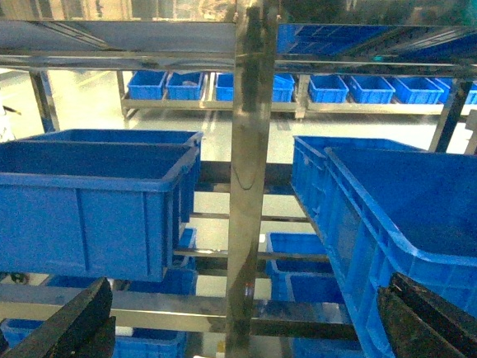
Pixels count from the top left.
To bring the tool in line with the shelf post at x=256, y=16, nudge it right.
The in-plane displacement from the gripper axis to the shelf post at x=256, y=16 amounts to 2.4 cm to the right and 6.6 cm up.
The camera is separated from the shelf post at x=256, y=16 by 28.9 cm.
